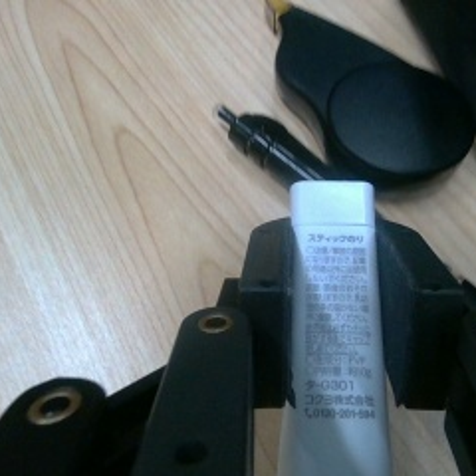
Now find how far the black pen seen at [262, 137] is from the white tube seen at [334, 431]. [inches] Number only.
3.6
